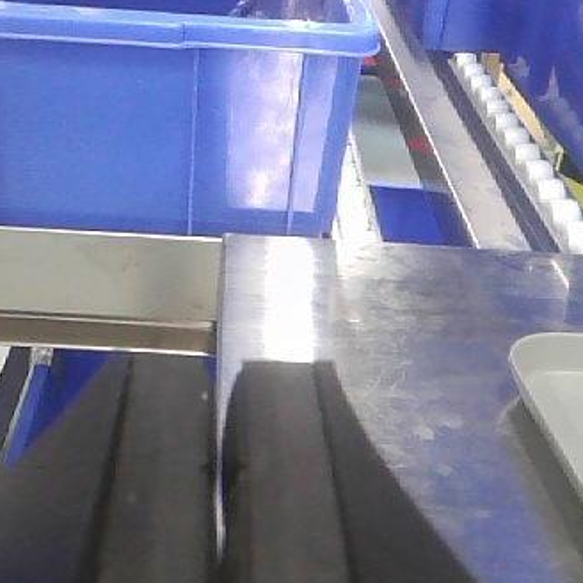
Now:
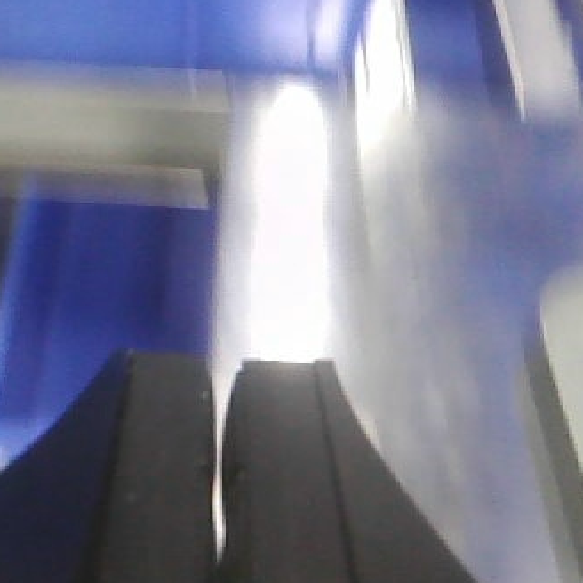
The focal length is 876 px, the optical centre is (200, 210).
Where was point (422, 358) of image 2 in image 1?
[408, 394]
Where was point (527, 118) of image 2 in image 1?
[483, 251]
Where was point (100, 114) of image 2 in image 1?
[108, 255]
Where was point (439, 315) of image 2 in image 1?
[421, 367]
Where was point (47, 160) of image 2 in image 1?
[55, 307]
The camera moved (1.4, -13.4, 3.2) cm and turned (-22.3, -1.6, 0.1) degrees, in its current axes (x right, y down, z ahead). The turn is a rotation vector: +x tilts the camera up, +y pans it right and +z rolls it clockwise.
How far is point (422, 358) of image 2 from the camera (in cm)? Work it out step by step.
Same point in image 1: (408, 394)
Lens distortion: small
Corrected for the turn = (408, 394) rotated by (22.3, 1.6, -0.1) degrees = (433, 48)
Parallax in y = 48 - 358 = -310 px
Pixels from centre = 48 - 210 = -162 px
Depth = (focal length * move down - pixels from centre * move ahead) / parallax = (876 * (-13.4) - (-162) * 3.2) / (-310) = (-11738.4 - (-518.4)) / (-310) = -11220 / (-310) = 36.2 cm
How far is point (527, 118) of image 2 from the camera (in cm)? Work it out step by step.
Same point in image 1: (483, 251)
Lens distortion: small
Corrected for the turn = (483, 251) rotated by (22.3, 1.6, -0.1) degrees = (529, -104)
Parallax in y = -104 - 118 = -222 px
Pixels from centre = -104 - 210 = -314 px
Depth = (focal length * move down - pixels from centre * move ahead) / parallax = (876 * (-13.4) - (-314) * 3.2) / (-222) = (-11738.4 - (-1004.8)) / (-222) = -10733.6 / (-222) = 48.3 cm
